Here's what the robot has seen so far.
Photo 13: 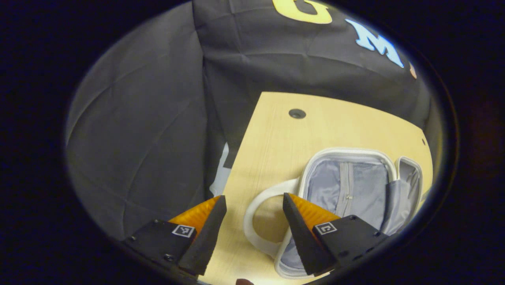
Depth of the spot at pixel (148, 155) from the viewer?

Roughly 42.6 cm from the viewpoint.

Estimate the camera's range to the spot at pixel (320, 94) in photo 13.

62.4 cm.

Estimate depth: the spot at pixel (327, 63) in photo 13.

The spot at pixel (327, 63) in photo 13 sits about 45.9 cm away.

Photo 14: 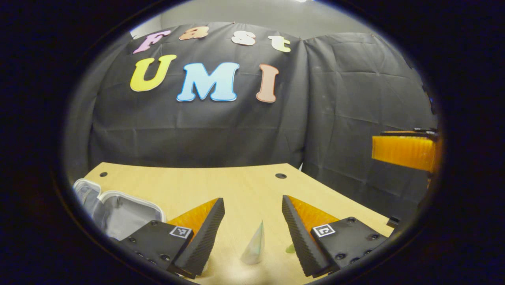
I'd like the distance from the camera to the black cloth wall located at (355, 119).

It's roughly 68.4 cm from the lens.

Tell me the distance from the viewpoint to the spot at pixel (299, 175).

Somewhere near 63.3 cm.

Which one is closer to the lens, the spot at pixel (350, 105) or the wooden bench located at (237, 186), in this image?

It looks like the wooden bench located at (237, 186) is nearer.

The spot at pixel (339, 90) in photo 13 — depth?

55.1 cm.

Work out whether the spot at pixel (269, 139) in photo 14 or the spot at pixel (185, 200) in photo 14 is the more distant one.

That's the spot at pixel (269, 139) in photo 14.

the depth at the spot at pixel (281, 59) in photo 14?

Maybe 87.3 cm.

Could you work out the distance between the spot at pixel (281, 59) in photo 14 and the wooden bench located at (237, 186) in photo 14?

Around 118.8 cm.

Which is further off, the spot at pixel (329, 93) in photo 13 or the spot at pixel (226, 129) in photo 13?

The spot at pixel (226, 129) in photo 13 is further.

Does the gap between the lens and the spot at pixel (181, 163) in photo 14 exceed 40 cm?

yep

